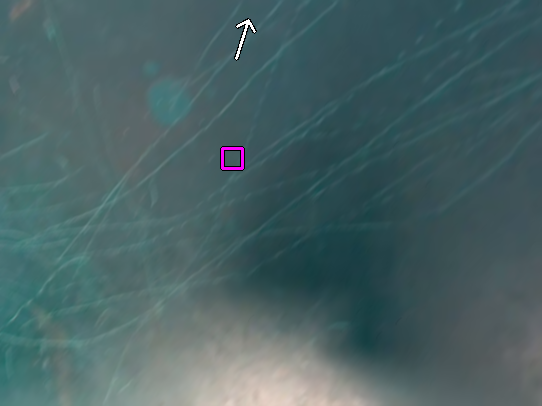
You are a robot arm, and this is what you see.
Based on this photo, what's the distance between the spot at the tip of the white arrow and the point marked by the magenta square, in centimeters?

3.3cm

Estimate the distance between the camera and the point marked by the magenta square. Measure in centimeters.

12.5cm

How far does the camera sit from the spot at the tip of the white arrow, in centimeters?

12.2cm

